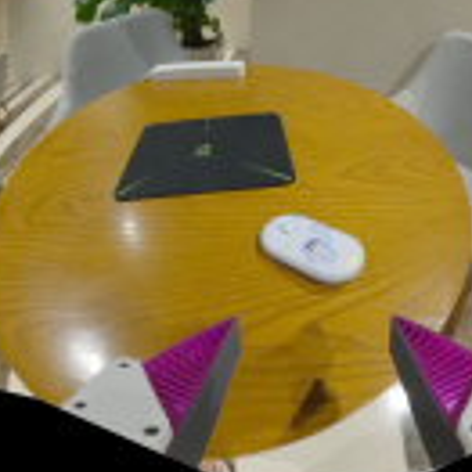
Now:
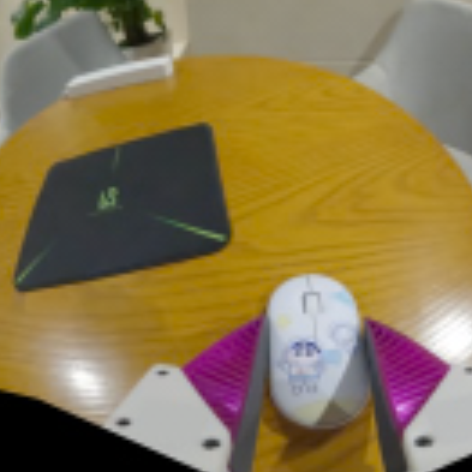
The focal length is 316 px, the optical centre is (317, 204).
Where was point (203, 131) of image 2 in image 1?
[274, 117]
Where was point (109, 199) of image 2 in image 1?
[204, 150]
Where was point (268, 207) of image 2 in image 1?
[319, 166]
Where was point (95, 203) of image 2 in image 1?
[192, 151]
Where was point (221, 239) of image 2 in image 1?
[289, 179]
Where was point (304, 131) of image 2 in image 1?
[346, 126]
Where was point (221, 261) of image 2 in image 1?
[288, 191]
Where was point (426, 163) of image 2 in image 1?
[429, 156]
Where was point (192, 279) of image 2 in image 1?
[267, 198]
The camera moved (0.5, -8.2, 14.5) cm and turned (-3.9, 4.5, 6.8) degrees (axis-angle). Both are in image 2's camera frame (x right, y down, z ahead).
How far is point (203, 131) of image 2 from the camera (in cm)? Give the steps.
Match in image 1: (274, 117)
Lens distortion: too large to triangulate
Depth by eye ≈ 35.7 cm
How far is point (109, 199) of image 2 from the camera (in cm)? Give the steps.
Match in image 1: (204, 150)
Lens distortion: too large to triangulate
Depth by eye ≈ 27.5 cm
